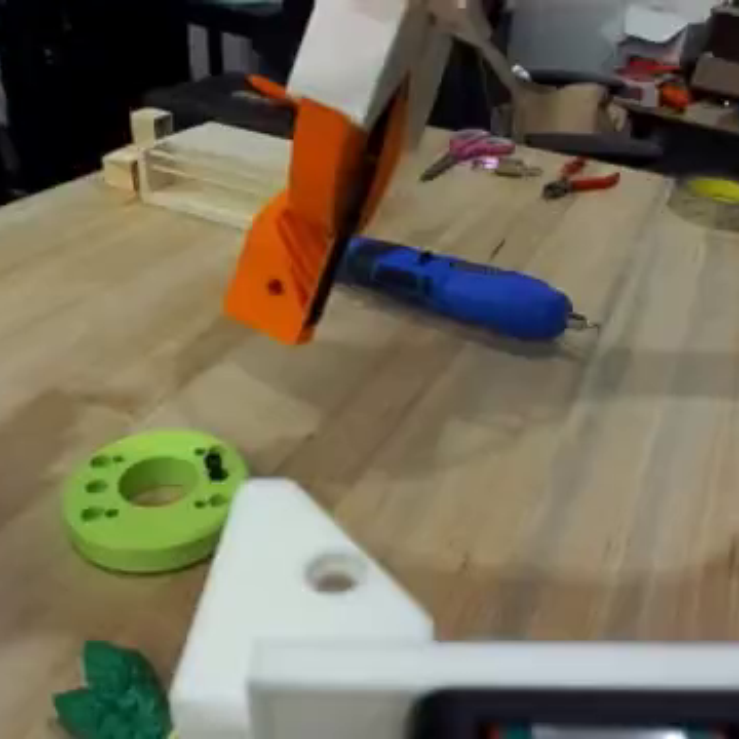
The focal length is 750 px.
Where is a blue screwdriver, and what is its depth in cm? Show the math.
Location: (495, 298)
Endpoints: (460, 321), (478, 266)
Size in the image = √((478 − 460)² + (321 − 266)²) = 58 px
Real size ≈ 4.2 cm
Depth = focal length × real size / size in the image = 750 × 4.2 / 58 = 54.3 cm
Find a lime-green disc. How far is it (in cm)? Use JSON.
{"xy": [152, 489], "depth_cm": 38.9}
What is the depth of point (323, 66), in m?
0.274
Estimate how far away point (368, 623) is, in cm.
12.7
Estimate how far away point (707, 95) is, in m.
1.873
